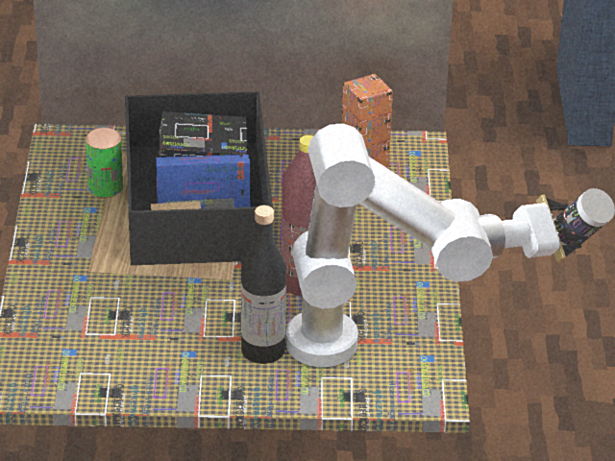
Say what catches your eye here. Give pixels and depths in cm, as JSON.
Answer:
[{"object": "bottle", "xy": [584, 216], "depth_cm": 358.2}]

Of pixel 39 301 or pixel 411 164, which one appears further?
pixel 411 164

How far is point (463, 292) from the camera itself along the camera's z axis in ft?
16.35

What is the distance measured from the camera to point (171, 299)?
150.83 inches

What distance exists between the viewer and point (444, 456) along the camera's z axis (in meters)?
4.54

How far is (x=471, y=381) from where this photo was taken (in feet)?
15.52

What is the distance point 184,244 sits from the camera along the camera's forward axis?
3.89 m

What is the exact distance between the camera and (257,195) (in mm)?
4080

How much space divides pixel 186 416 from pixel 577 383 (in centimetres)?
139.8

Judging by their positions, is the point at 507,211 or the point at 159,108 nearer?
the point at 159,108

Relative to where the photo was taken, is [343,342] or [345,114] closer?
[343,342]

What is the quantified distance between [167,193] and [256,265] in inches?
18.94

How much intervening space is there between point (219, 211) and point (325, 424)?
47.8 centimetres

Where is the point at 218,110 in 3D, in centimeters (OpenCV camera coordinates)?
(-17.3, -23.3, 416.6)

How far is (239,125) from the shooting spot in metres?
4.06

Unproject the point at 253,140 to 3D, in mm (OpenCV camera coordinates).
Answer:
(-107, -177, 4216)

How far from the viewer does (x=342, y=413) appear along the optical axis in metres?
3.60

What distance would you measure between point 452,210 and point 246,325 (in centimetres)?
41.1
